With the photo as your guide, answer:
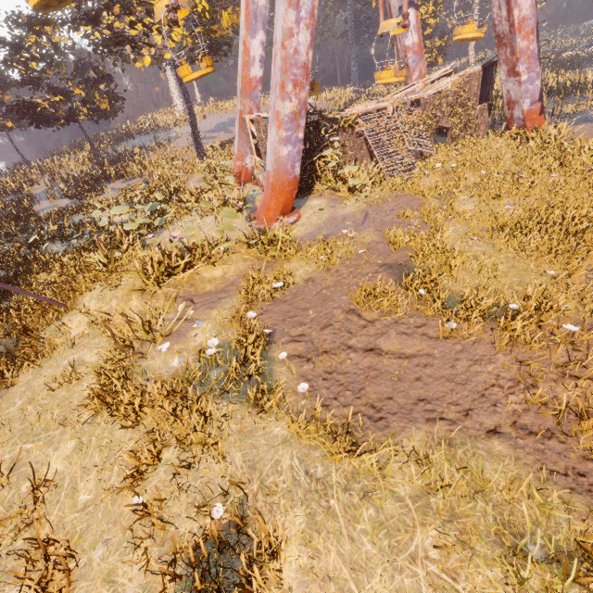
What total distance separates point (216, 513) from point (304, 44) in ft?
46.4

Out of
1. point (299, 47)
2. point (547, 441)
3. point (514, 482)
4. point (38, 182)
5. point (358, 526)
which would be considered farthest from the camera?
point (38, 182)

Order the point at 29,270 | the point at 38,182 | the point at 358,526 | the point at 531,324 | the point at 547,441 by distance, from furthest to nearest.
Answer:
the point at 38,182 > the point at 29,270 > the point at 531,324 > the point at 547,441 > the point at 358,526

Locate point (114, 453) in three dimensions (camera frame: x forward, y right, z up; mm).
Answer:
(5449, -3346, -2886)

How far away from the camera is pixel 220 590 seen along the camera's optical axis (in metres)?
3.41

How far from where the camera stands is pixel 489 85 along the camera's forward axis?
17328 mm

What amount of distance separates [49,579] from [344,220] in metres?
12.2

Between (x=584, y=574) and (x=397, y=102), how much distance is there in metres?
18.3

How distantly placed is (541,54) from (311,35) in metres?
62.0

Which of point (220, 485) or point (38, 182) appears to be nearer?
point (220, 485)

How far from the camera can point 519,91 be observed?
1505 centimetres

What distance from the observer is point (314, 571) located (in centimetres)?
328

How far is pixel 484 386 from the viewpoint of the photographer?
521 cm

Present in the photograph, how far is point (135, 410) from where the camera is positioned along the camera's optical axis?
565 cm

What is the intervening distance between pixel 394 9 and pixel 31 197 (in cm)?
3097

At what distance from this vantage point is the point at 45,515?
185 inches

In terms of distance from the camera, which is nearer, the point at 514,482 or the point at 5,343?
the point at 514,482

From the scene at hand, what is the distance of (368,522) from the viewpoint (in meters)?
3.51

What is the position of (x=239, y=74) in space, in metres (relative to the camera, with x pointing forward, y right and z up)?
(17.38, -3.34, 13.00)

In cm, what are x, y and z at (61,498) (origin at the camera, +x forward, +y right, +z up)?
(515, -408, -350)

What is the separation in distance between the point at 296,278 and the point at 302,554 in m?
6.50

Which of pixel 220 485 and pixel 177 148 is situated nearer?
pixel 220 485

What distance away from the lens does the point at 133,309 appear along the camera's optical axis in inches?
371
